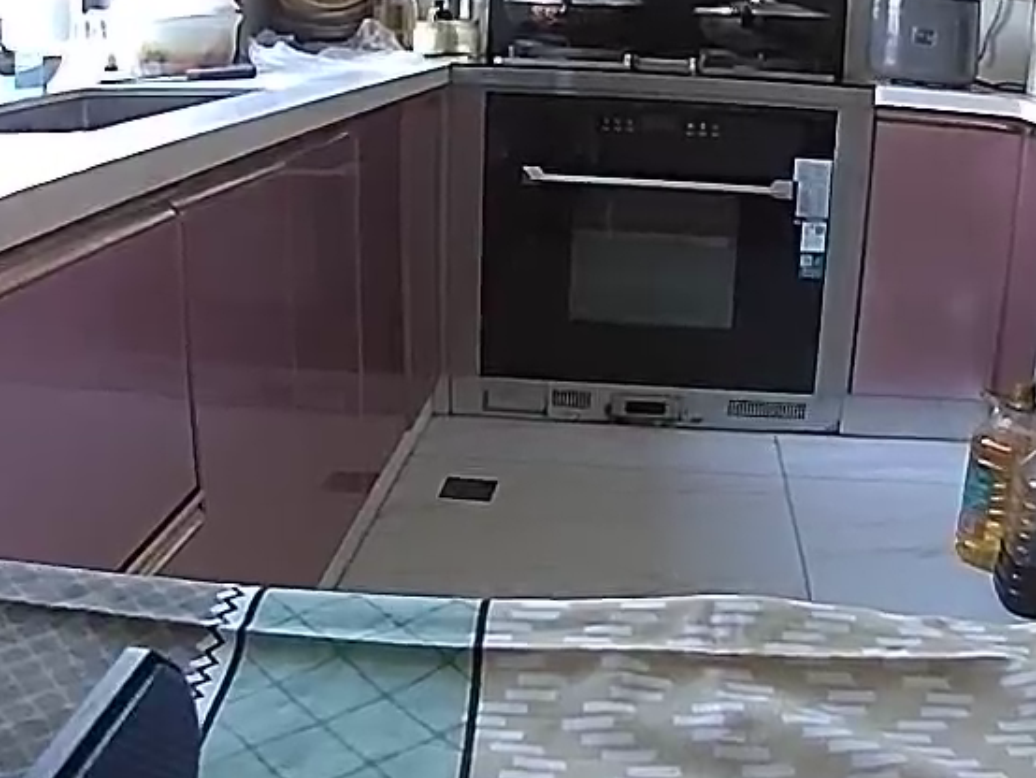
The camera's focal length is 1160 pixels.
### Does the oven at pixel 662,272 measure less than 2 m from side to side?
Yep.

